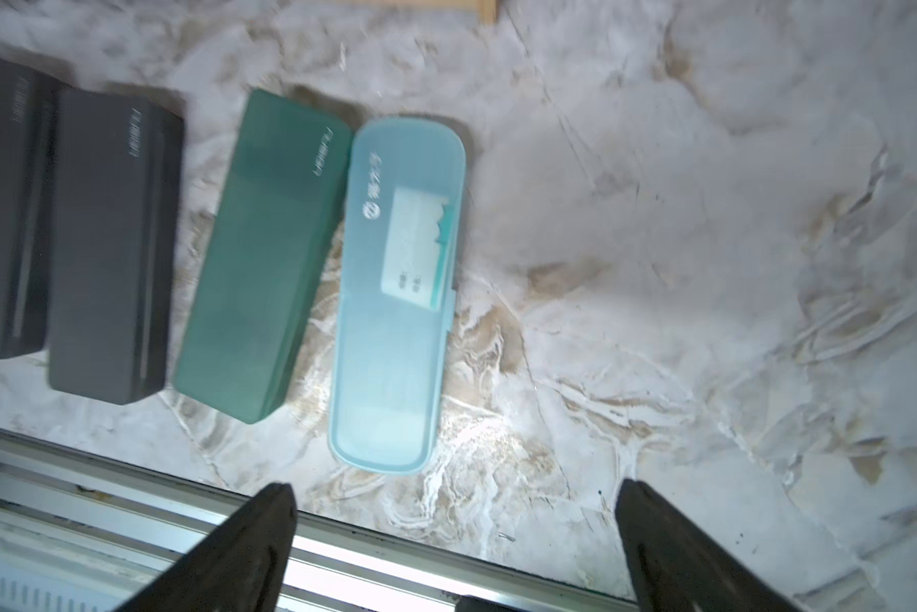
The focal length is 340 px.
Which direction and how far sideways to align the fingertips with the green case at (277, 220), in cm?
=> 11.7 to the left
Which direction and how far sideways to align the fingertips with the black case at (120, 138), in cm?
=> 22.3 to the left
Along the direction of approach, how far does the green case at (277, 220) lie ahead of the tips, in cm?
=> 15.4
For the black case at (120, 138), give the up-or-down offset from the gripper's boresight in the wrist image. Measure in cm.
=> 7.8 up
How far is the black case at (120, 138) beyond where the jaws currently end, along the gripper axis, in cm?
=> 18.1
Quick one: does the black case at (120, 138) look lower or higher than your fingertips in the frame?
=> higher
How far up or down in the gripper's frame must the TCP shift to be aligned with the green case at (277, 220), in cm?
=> 3.5 up
